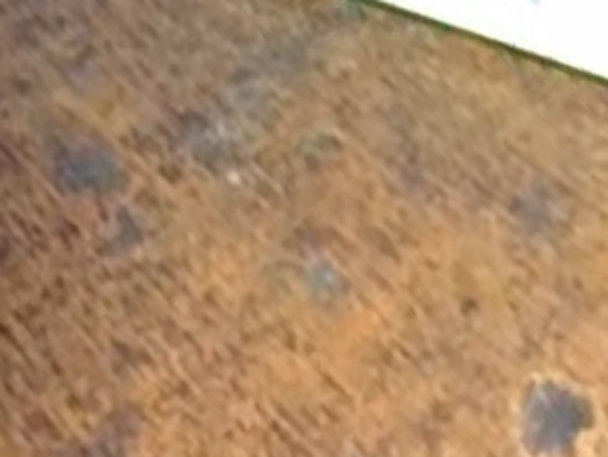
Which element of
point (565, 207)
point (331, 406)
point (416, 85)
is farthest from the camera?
point (416, 85)

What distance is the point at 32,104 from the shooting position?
11.08 inches

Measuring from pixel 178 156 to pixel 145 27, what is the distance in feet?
0.131

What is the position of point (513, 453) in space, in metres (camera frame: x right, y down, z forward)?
(0.031, 0.034, 0.217)

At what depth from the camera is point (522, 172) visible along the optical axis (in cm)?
26.0

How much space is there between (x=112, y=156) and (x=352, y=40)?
5.7cm

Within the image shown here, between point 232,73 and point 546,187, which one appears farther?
point 232,73

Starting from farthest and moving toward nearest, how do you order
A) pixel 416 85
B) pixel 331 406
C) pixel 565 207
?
pixel 416 85 > pixel 565 207 > pixel 331 406

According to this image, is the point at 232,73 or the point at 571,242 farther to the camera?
the point at 232,73

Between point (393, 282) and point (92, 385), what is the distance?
0.175 feet

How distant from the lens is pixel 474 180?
0.849 ft

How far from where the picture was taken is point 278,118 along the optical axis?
27.5cm

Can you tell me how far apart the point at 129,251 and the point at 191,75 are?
0.161 feet

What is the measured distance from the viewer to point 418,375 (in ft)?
0.752

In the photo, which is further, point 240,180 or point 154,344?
point 240,180

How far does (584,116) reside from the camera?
27.0cm

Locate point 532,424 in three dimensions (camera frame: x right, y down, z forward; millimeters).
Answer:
(35, 30, 221)

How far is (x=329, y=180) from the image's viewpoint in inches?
10.28

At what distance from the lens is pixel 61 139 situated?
273mm

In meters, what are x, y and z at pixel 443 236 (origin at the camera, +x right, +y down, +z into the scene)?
(0.024, 0.001, 0.249)

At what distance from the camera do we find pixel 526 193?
25.6 centimetres

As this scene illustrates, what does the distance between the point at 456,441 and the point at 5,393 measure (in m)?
0.072
